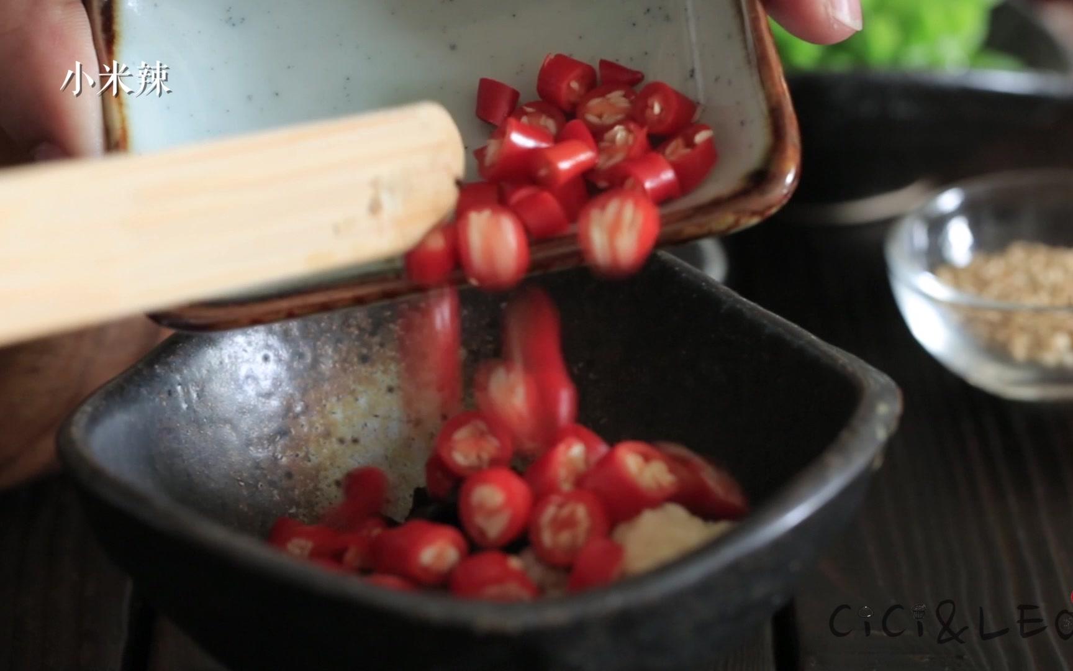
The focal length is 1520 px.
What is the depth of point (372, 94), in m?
0.251
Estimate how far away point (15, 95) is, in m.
0.262
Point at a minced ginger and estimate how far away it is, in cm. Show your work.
Location: (663, 537)
Endpoints: (623, 548), (732, 523)
Apparent size = √((732 - 623)² + (548 - 523)²) = 112 px
Real size ≈ 1.4 cm
Depth = focal length · real size / apparent size = 1520 · 1.4 / 112 = 19.0 cm
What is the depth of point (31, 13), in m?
0.261
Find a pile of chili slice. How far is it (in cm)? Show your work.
Location: (511, 484)
Endpoints: (276, 545), (688, 449)
Apparent size = √((688 - 276)² + (545 - 449)²) = 423 px
Real size ≈ 5.8 cm
Depth = focal length · real size / apparent size = 1520 · 5.8 / 423 = 20.8 cm
